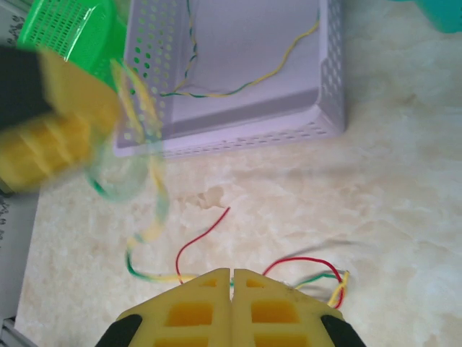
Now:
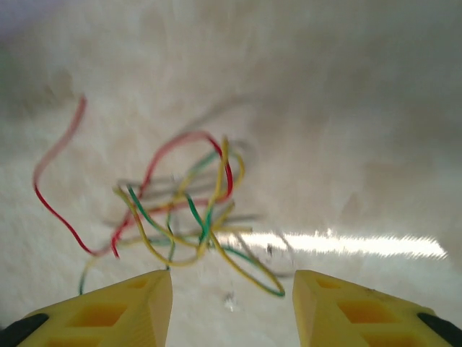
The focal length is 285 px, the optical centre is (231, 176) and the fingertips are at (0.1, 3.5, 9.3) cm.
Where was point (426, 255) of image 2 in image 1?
out of view
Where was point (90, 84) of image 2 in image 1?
[236, 201]
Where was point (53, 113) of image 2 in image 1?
[198, 211]
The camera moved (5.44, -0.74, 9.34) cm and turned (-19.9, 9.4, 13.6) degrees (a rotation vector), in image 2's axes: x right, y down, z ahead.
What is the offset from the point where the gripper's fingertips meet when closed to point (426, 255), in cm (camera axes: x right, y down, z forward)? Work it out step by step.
Match in image 1: out of view, so can't triangulate
Estimated depth ≈ 14.0 cm
Right of the camera = (x - centre x) · depth / focal length = (426 - 231) · 14.0 / 285 = 9.6 cm
Down from the camera = (y - centre y) · depth / focal length = (255 - 176) · 14.0 / 285 = 3.9 cm
Offset = (right, down, depth) - fingertips = (9.6, 3.9, 14.0) - (0.1, 3.5, 9.3) = (9.5, 0.4, 4.7) cm
Would closing now pinch that exact spot? no
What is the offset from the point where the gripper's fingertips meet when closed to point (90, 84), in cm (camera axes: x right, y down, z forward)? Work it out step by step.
Match in image 1: (236, 201)
Lens distortion: small
Corrected for the turn = (236, 201) rotated by (19.9, -9.4, -13.6) degrees = (182, 105)
Shift in x = 182 - 90 = 92 px
Pixels from centre = 182 - 231 = -49 px
Depth = (focal length · move right - pixels from centre · move ahead) / shift = (285 · 5.44 - (-49) · 9.34) / 92 = (1550.4 - (-457.66)) / 92 = 2008.06 / 92 = 21.8 cm
Right of the camera = (x - centre x) · depth / focal length = (90 - 231) · 21.8 / 285 = -10.8 cm
Down from the camera = (y - centre y) · depth / focal length = (84 - 176) · 21.8 / 285 = -7.0 cm
Offset = (right, down, depth) - fingertips = (-10.8, -7.0, 21.8) - (0.1, 3.5, 9.3) = (-10.9, -10.5, 12.5) cm
Would closing now pinch that exact spot? no
